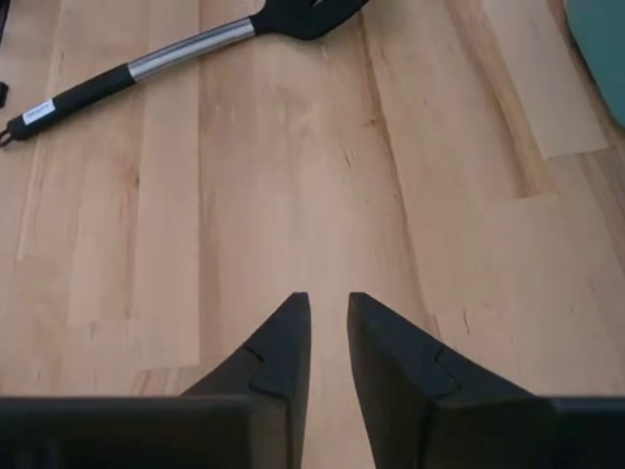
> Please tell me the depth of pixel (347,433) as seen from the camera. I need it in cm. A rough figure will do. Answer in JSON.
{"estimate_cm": 23}
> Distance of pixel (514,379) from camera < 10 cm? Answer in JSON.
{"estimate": false}
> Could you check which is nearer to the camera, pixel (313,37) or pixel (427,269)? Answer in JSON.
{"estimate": "pixel (427,269)"}
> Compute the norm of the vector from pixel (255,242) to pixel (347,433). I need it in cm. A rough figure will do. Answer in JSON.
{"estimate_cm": 13}
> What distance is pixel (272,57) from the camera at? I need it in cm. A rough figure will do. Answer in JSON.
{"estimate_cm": 34}
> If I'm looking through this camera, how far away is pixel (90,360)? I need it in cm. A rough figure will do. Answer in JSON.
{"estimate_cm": 26}
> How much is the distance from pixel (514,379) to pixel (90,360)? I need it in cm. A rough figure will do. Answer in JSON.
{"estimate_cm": 25}
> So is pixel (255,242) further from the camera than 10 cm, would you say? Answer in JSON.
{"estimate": true}
